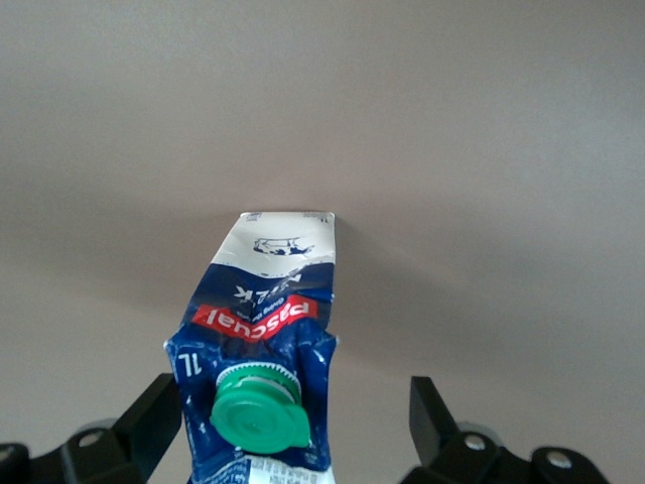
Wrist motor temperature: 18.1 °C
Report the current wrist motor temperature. The wrist motor temperature is 18.1 °C.
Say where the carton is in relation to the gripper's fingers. Between them, next to the left finger
distance pixel [515, 148] and the milk seen at [263, 301] They're about 227 millimetres apart.
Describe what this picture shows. A crumpled blue and white 1L carton with a red label and a green cap is on a plain greyish surface, between two black gripper fingers.
How far is the milk seen at [263, 301] from where the picture was taken? Roughly 181 millimetres.
